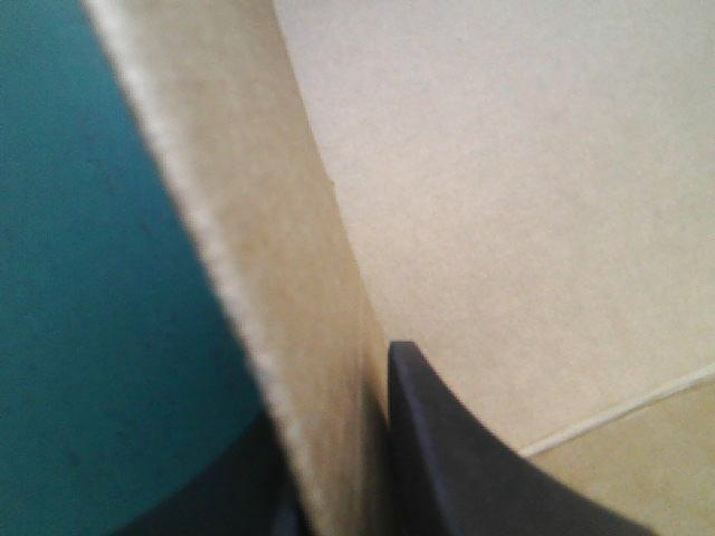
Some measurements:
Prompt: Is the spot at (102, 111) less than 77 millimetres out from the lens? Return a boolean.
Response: False

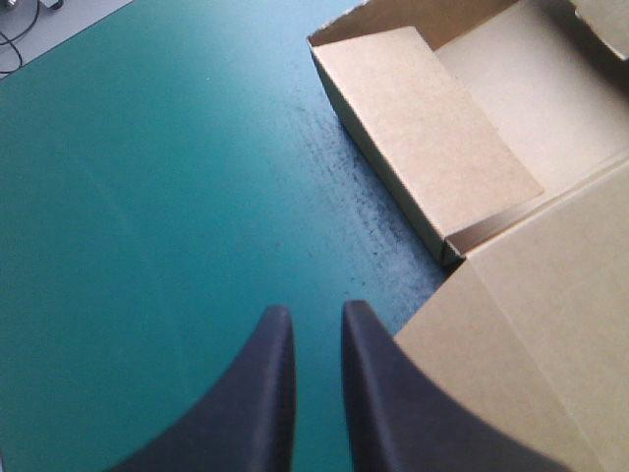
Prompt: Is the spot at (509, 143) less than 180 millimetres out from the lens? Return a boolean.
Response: False

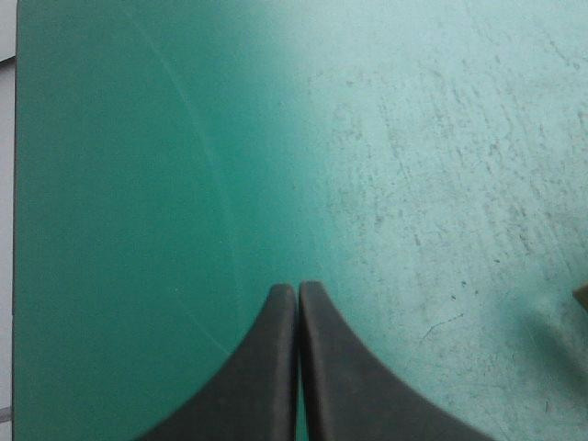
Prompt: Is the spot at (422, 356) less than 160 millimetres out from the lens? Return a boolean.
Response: False

